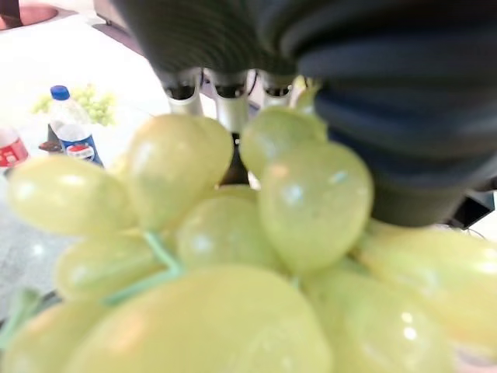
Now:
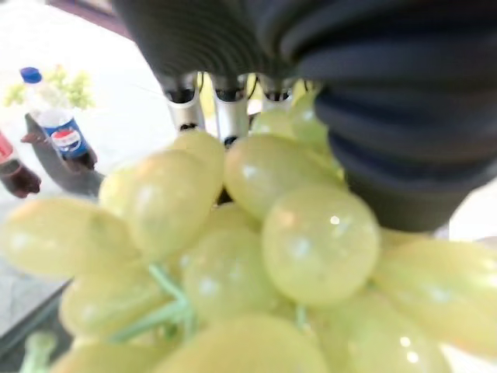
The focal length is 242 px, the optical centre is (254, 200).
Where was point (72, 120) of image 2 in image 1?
[90, 137]
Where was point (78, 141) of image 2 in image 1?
[91, 156]
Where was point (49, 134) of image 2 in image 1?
[65, 147]
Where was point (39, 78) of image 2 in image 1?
[67, 96]
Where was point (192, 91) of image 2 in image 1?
on the gripper
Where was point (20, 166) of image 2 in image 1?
hidden
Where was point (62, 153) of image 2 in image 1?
hidden
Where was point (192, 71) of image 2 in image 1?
on the gripper
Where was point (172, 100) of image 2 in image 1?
on the gripper
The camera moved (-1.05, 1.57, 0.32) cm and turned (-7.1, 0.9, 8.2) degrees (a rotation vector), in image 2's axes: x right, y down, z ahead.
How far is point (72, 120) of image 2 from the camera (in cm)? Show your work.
Match in image 1: (90, 137)
Lens distortion: small
Corrected for the turn = (90, 137) rotated by (7.1, -0.9, -8.2) degrees = (69, 129)
Shift in y = 129 - 120 = 9 px, too small to triangulate
Depth: about 48.5 cm
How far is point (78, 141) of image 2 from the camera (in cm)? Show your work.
Match in image 1: (91, 156)
Lens distortion: small
Corrected for the turn = (91, 156) rotated by (7.1, -0.9, -8.2) degrees = (74, 149)
Shift in y = 149 - 141 = 8 px, too small to triangulate
Depth: about 51.1 cm
